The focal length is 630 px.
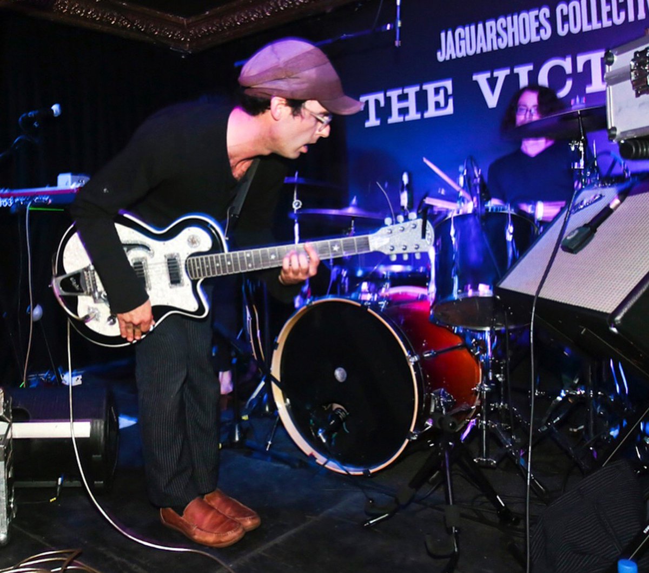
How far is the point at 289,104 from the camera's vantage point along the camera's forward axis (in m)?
2.19

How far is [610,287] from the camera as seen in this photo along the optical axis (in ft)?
4.25

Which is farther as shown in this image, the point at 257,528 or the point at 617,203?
the point at 257,528

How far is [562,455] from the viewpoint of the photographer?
134 inches

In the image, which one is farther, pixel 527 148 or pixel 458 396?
pixel 527 148

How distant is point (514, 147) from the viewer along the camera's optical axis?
184 inches

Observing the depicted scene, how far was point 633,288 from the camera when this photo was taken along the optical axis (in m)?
1.22

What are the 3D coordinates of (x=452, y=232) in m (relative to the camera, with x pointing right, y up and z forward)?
(0.59, 0.25, 2.89)

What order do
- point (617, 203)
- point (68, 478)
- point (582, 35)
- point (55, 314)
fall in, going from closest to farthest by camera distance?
point (617, 203) → point (68, 478) → point (582, 35) → point (55, 314)

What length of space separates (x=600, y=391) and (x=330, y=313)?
1464 mm

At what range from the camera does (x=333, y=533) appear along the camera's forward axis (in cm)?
246

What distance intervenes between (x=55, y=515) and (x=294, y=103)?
6.53 ft

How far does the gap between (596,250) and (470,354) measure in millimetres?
1615

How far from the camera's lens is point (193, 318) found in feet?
7.73

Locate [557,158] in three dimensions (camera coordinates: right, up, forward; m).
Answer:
(1.66, 0.91, 4.46)

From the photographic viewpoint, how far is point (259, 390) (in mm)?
4312

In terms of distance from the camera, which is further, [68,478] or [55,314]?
[55,314]

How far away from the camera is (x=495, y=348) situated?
3225 mm

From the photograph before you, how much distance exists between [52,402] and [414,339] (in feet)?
5.56

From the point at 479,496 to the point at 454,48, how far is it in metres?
3.59

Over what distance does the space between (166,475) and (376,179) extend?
3632mm

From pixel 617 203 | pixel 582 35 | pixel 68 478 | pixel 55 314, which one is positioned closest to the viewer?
pixel 617 203

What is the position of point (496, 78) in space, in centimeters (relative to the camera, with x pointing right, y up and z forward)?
(131, 158, 476)
